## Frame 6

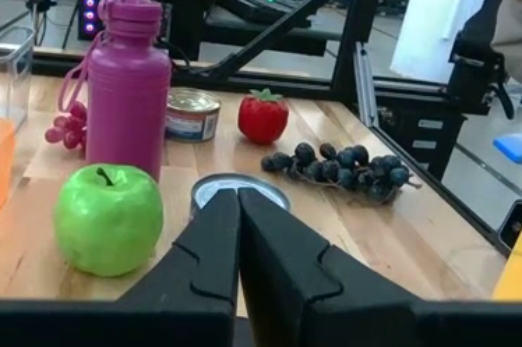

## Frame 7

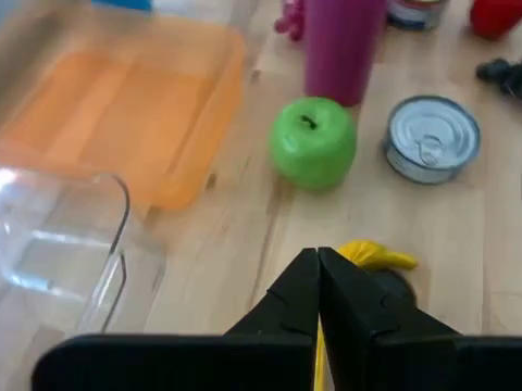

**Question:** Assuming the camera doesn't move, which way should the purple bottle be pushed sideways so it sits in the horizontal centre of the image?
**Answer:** left

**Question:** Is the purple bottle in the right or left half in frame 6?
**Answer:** left

